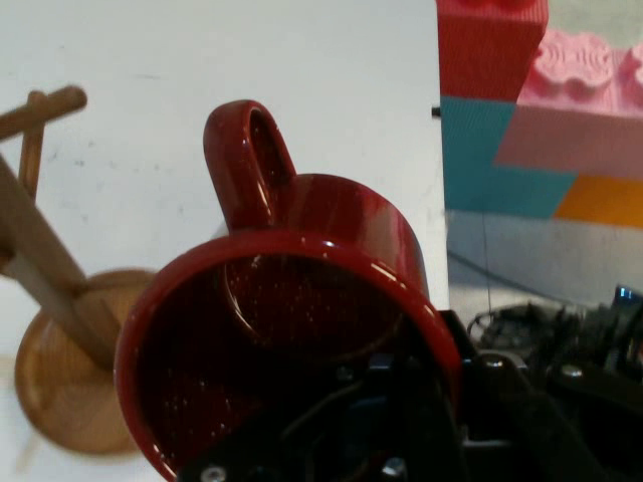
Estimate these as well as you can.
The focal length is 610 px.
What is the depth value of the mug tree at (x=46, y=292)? 0.340 meters
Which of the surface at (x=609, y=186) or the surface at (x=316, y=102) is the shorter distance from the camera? the surface at (x=316, y=102)
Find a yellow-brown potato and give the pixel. I can't answer that: there isn't a yellow-brown potato in the photo.
